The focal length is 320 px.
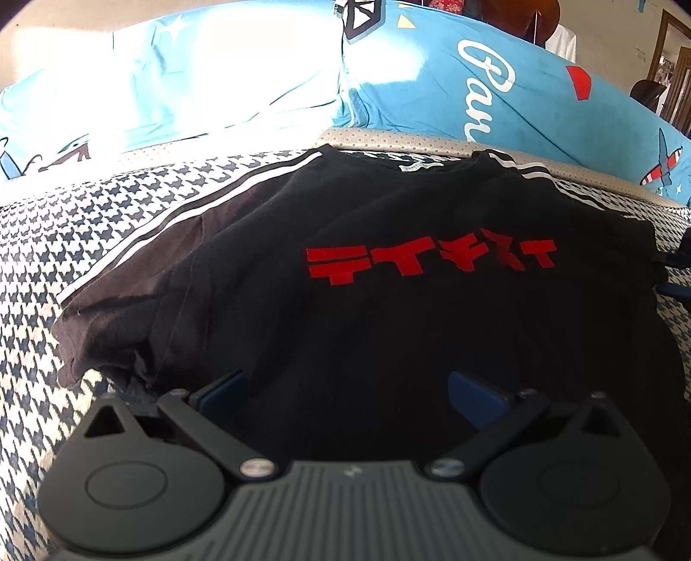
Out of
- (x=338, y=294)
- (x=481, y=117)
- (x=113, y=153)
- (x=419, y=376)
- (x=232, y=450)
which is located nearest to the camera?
(x=232, y=450)

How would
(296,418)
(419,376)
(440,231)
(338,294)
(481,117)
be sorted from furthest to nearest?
(481,117) → (440,231) → (338,294) → (419,376) → (296,418)

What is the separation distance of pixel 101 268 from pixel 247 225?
123mm

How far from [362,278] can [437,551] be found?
0.169 metres

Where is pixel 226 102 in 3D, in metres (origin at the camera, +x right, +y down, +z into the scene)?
(-0.137, -0.212, 0.283)

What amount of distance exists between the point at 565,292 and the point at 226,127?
36.9cm

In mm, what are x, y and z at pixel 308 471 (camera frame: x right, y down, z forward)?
(-9, 37, 61)

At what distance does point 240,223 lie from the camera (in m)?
0.210

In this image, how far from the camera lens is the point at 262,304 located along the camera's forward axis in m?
0.180

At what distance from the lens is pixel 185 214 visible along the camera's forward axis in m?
0.220

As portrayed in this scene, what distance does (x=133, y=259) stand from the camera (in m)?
0.176

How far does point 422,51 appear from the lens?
0.277 meters

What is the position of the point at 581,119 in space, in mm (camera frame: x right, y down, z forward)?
(338, -264, 331)

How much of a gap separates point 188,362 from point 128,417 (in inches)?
3.31

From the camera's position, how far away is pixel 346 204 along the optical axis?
235 mm

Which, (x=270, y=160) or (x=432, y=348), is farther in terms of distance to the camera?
(x=270, y=160)

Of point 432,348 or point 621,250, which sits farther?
point 621,250

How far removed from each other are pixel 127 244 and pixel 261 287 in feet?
0.413

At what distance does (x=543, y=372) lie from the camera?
0.170 m

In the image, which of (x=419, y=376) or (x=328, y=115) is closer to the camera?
(x=419, y=376)

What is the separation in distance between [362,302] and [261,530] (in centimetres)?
15.2

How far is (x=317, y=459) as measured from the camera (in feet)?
0.434

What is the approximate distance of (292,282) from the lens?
192 millimetres
